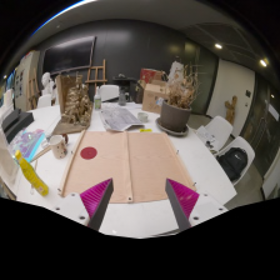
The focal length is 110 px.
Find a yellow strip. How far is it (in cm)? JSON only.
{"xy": [145, 130], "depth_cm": 76.1}
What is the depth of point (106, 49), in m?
1.727
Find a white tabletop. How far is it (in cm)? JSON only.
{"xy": [219, 188], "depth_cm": 41.5}
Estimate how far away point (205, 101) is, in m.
3.316
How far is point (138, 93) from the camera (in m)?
2.220
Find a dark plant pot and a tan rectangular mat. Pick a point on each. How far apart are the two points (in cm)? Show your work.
Dark plant pot: pixel (175, 117), depth ≈ 70.2 cm
Tan rectangular mat: pixel (131, 162), depth ≈ 50.9 cm
Difference across the image ≈ 37.8 cm
Depth difference = 70.2 − 50.9 = 19.3 cm
Straight-line distance = √(difference across the image² + depth difference²) = √(37.8² + 19.3²) = 42.4 cm
